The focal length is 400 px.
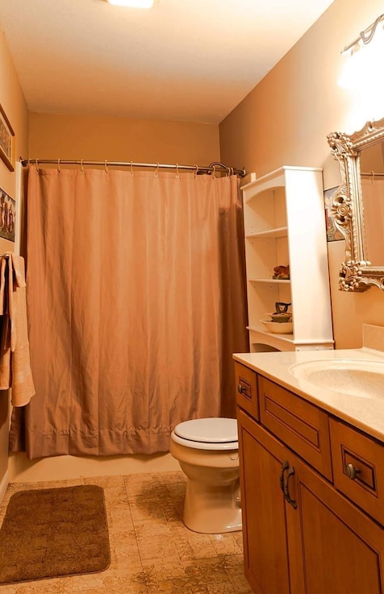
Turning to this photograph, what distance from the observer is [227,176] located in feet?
9.91

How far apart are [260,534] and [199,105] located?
105 inches

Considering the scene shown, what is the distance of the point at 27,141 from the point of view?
9.20 feet

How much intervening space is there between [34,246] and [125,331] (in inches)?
30.4

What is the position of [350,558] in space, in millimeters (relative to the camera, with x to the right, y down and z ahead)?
(331, 550, 871)

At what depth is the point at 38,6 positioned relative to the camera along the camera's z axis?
5.94 feet

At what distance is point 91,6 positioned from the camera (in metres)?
1.82

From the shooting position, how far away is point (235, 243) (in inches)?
108

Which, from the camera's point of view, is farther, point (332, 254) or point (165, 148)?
point (165, 148)

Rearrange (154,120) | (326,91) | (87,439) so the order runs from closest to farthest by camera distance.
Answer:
(326,91)
(87,439)
(154,120)

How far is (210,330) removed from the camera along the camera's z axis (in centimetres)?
268

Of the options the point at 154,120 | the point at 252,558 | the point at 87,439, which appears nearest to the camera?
the point at 252,558

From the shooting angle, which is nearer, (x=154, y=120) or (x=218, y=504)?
(x=218, y=504)

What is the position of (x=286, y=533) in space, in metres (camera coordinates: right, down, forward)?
(0.26, 0.66, 1.14)

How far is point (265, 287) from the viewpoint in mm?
2524

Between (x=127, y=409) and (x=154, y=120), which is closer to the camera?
(x=127, y=409)

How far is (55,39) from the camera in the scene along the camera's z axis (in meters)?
2.06

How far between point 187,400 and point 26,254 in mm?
1387

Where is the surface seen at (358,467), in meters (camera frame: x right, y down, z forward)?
(0.34, 0.35, 0.85)

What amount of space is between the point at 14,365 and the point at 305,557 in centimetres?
150

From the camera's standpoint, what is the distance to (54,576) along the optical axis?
5.24ft

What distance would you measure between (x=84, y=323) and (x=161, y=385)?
632mm

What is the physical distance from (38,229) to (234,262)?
1286 mm
